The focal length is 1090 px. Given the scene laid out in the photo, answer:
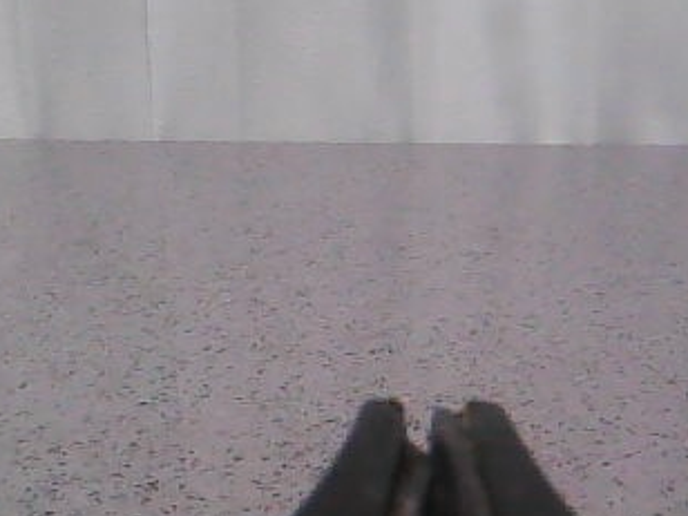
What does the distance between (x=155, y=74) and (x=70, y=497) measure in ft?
1.623

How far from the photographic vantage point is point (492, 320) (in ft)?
1.501

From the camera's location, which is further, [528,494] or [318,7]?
[318,7]

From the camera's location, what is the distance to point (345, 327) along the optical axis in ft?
1.495

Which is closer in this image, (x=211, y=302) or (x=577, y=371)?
(x=577, y=371)

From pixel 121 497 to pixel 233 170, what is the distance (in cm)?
40.1

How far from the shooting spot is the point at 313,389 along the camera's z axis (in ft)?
1.310

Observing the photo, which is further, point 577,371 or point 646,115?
point 646,115

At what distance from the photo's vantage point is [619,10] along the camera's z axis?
0.734 meters

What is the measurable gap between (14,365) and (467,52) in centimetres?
42.9

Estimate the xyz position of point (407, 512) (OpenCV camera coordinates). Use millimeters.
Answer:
(6, 23, 98)

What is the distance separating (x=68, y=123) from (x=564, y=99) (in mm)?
355

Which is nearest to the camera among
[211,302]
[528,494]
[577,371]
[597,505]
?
[528,494]

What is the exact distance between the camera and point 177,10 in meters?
0.770

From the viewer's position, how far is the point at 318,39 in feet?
2.512

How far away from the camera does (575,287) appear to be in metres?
0.491

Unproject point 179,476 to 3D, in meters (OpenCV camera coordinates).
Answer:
(-0.050, 0.067, 0.345)

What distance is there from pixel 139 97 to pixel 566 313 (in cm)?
43.3

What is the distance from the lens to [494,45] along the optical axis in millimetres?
753

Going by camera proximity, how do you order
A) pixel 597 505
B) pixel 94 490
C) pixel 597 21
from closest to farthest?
pixel 597 505 < pixel 94 490 < pixel 597 21

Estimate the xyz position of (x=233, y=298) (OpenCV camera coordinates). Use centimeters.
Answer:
(-4.8, 1.8, 49.1)

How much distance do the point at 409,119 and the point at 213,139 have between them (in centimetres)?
14.2

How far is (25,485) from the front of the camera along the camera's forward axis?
345mm
